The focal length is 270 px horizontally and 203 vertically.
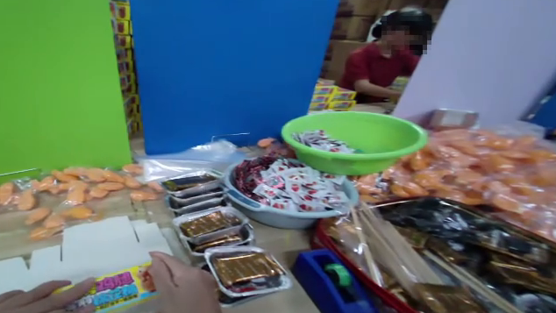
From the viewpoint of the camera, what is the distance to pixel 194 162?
88.1 cm

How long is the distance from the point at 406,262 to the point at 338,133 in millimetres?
487

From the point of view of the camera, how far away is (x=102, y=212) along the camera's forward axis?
21.23 inches

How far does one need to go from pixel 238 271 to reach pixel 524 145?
917mm

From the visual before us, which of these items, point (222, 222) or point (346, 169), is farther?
point (346, 169)

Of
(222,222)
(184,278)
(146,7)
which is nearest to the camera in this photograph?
(184,278)

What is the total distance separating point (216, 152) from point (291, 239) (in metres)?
0.48

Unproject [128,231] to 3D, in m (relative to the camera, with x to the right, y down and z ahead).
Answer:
(-0.287, 0.198, 0.477)

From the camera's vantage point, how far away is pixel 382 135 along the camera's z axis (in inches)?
36.28

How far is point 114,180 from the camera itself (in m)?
0.64

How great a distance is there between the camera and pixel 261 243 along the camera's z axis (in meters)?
0.57

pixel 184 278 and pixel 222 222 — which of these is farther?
pixel 222 222

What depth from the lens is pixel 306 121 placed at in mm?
861

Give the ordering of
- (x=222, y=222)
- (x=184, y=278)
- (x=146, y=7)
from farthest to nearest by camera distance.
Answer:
(x=146, y=7), (x=222, y=222), (x=184, y=278)

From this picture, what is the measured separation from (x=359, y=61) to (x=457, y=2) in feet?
3.38

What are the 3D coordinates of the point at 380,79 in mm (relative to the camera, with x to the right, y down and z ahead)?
(666, -713, 2276)

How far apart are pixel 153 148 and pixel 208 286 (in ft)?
2.30

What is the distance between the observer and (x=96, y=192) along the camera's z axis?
57.9 centimetres

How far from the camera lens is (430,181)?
0.85 meters

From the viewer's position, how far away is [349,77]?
2.15 m

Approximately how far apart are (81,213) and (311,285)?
0.49 m

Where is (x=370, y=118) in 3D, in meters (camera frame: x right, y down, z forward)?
(0.244, -0.143, 0.917)
